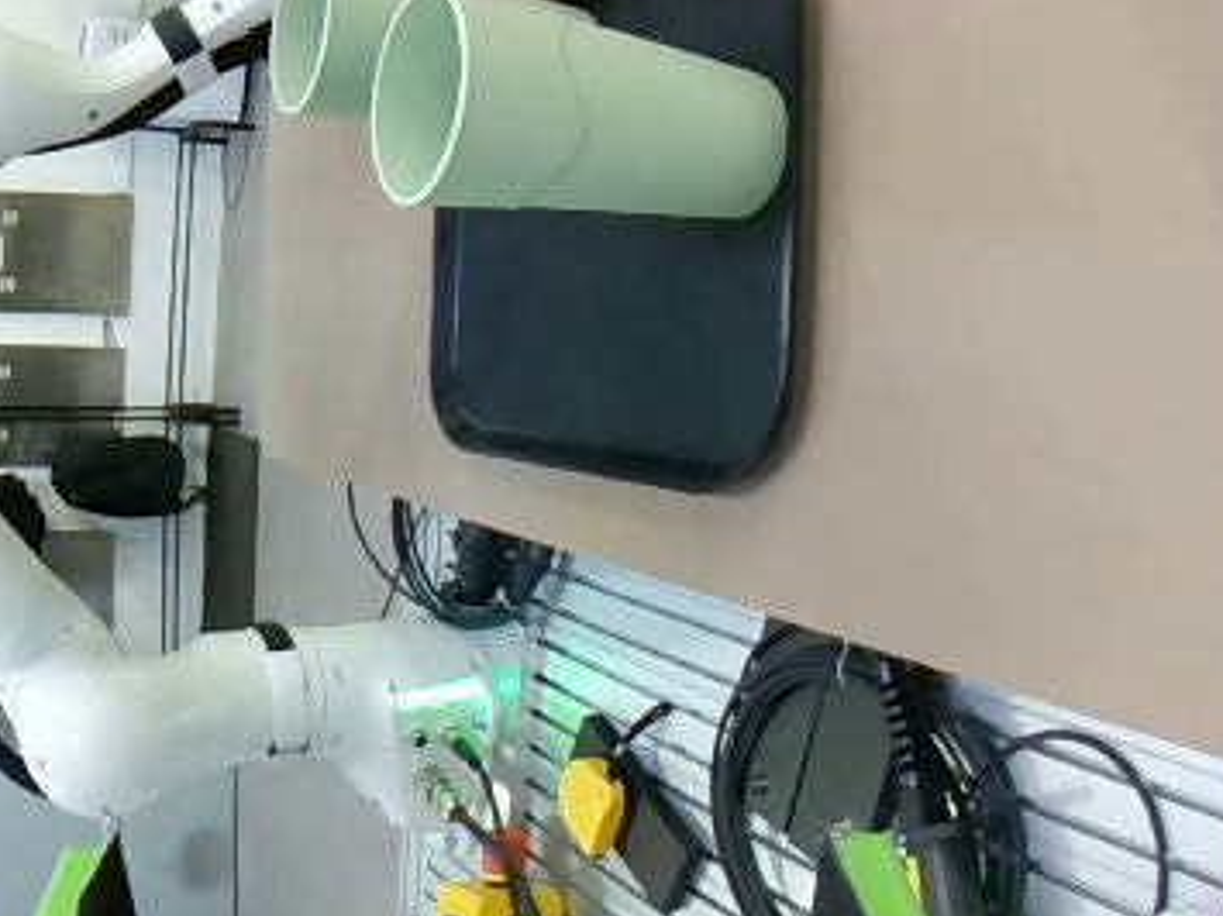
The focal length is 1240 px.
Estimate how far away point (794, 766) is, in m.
0.691
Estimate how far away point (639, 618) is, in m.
0.859
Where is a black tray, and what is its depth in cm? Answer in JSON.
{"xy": [601, 346], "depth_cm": 63.2}
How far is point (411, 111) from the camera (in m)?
0.493
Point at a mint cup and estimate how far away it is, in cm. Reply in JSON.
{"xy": [511, 105], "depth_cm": 42.6}
